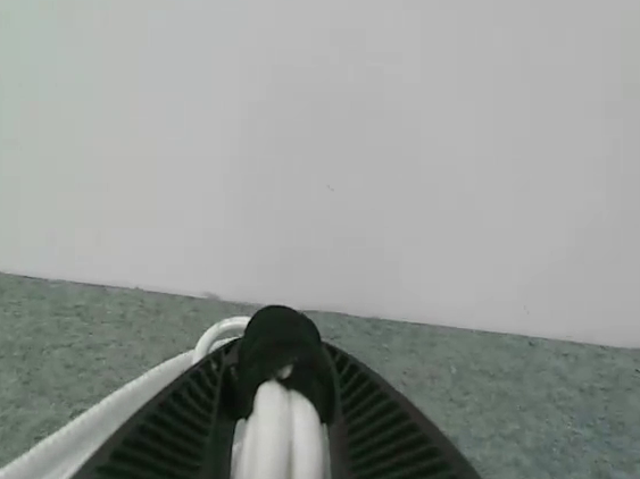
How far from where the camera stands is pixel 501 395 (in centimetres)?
42.5

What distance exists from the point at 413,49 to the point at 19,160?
326 mm

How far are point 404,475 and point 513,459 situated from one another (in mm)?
334

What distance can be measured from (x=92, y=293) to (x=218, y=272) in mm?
114

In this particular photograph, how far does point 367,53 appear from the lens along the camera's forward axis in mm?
394

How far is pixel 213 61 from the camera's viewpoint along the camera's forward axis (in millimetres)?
393

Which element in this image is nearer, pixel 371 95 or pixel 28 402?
pixel 28 402

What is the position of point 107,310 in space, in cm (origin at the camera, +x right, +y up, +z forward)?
(-18.5, -6.2, 44.8)

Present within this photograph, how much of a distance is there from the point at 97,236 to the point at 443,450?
429mm

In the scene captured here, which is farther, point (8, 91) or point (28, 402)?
point (8, 91)

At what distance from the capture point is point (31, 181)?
0.428 m

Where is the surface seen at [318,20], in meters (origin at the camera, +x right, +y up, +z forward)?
(-0.001, 0.162, 0.383)

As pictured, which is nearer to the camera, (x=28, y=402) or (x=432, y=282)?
(x=28, y=402)

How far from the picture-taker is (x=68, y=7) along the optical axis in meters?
0.372

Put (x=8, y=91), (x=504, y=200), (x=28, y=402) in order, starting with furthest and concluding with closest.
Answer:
(x=504, y=200), (x=8, y=91), (x=28, y=402)

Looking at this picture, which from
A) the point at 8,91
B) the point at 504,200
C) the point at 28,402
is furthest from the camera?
the point at 504,200

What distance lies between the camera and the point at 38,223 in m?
0.445

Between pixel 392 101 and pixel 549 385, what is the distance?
0.280 metres

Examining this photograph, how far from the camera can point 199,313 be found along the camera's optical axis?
464mm

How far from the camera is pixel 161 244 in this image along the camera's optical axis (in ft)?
1.511

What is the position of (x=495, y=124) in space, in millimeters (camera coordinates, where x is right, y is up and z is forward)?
(144, 95, 423)

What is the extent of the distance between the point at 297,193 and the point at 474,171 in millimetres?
153

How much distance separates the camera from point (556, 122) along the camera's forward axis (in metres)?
0.423
